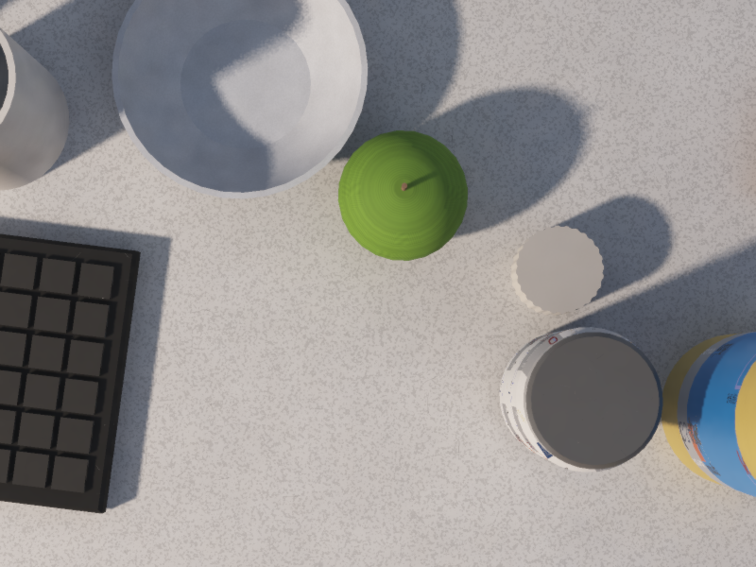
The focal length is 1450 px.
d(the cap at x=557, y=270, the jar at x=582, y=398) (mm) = 102
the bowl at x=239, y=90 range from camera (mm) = 729
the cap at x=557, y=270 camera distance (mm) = 701
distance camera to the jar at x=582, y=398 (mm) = 615
